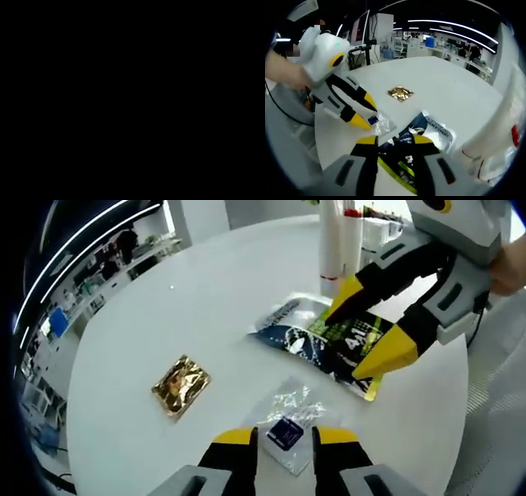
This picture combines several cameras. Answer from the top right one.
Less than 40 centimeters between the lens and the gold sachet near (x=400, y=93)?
yes
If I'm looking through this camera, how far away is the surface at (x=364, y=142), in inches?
3.2
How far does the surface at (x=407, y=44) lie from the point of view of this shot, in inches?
100.2
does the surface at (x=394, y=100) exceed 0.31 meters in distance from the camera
no
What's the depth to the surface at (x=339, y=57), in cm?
9.0
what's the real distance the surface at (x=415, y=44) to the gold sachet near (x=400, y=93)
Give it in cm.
289.3
